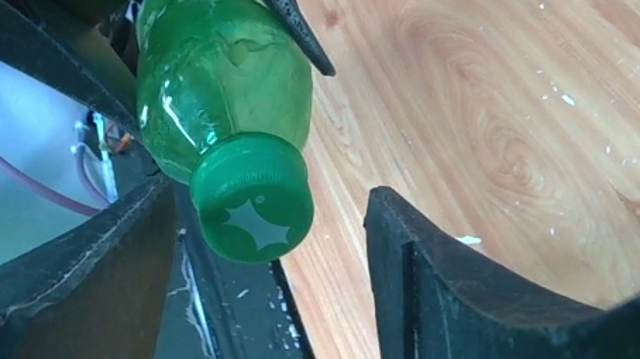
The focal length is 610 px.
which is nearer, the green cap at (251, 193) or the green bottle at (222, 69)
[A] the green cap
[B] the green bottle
A
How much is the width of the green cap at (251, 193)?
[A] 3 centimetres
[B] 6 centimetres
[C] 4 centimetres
A
